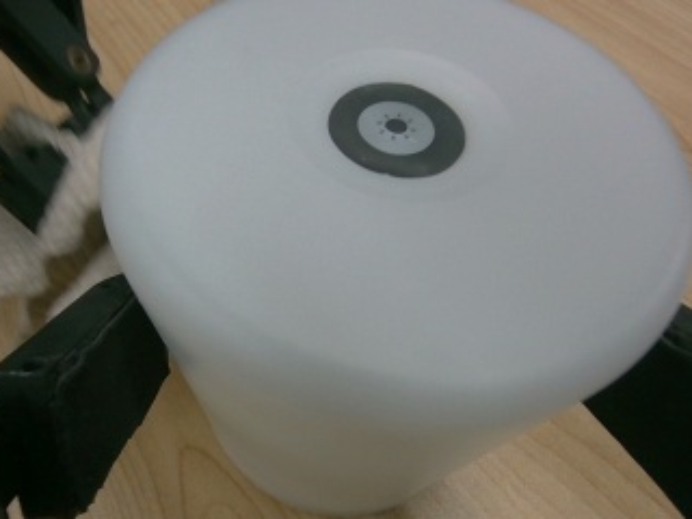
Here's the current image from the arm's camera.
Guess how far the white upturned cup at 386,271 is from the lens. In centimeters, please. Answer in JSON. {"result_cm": 4.8}
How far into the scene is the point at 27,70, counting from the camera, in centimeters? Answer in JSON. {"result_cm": 11.6}
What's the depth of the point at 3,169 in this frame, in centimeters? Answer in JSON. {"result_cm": 10.2}
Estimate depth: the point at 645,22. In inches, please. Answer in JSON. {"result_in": 12.4}
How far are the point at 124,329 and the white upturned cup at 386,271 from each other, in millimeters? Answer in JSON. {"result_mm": 47}
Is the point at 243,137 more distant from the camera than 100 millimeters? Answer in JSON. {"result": false}
